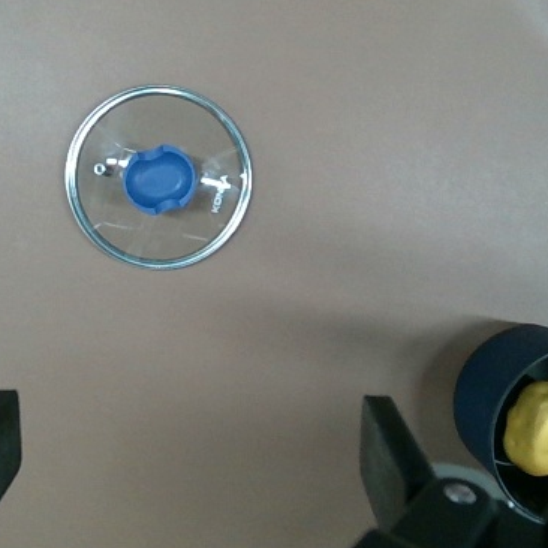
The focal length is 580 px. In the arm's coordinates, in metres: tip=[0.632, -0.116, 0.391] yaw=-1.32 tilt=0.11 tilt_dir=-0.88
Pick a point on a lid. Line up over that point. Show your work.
Lid: at (192, 237)
Where the gripper would land: (177, 257)
Offset right in the picture ≈ 0.015 m
Offset up in the picture ≈ 0.019 m
Picture right, in the arm's axes = (cos(yaw), sin(yaw)) = (cos(-1.32), sin(-1.32)) = (0.248, -0.969)
Picture up, in the arm's axes = (-sin(yaw), cos(yaw)) = (0.969, 0.248)
Move = offset right · picture right + offset up · picture up = 0.015 · (0.248, -0.969) + 0.019 · (0.969, 0.248) = (0.022, -0.010) m
Target = tip + move = (0.632, -0.116) + (0.022, -0.010) = (0.654, -0.126) m
Length of the move = √(0.022² + (-0.010)²) = 0.024 m
Lined up before the move (within 0.02 m)? 0.024 ≥ 0.02, so no
